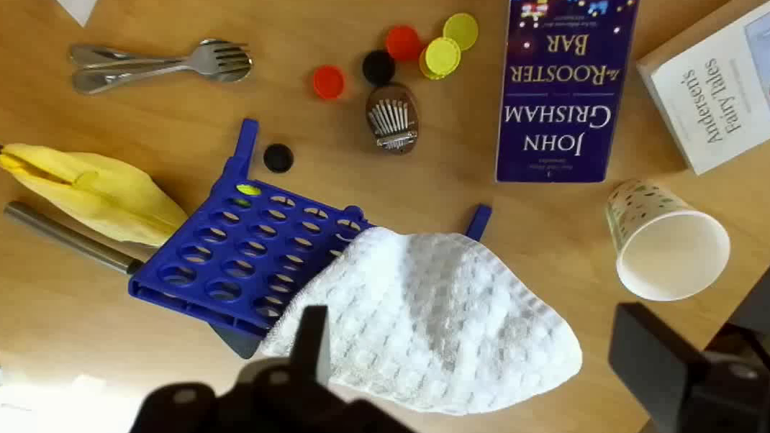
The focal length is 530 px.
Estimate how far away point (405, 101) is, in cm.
51.2
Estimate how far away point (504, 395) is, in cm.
40.0
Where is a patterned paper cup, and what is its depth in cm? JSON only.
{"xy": [670, 247], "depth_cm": 49.6}
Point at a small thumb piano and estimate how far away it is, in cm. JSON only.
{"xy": [391, 119], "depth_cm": 51.9}
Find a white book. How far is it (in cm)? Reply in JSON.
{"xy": [738, 81], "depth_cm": 46.5}
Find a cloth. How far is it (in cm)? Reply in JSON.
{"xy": [442, 326], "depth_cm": 41.8}
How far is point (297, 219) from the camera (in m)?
0.505
